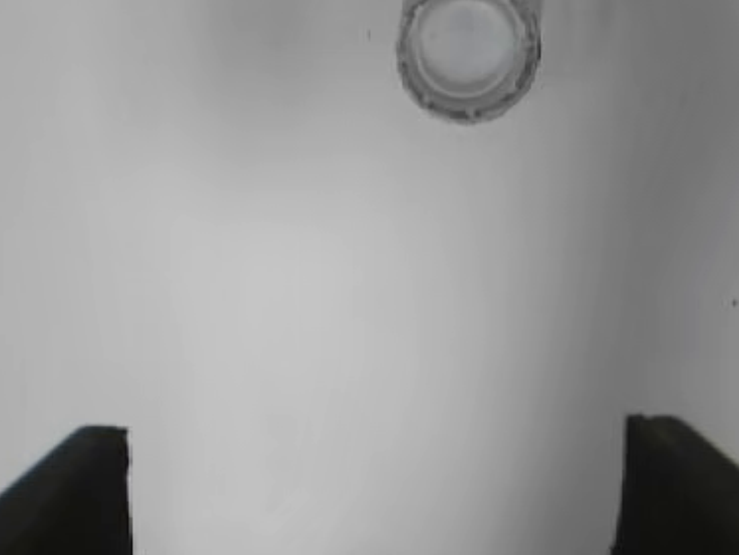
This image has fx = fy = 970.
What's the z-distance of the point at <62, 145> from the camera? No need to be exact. 21 cm
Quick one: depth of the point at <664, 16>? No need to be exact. 20 cm
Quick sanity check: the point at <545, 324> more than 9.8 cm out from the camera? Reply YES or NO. YES
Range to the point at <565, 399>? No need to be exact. 23 cm
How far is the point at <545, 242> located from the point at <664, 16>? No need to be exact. 5 cm
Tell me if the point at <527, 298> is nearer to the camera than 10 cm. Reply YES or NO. NO
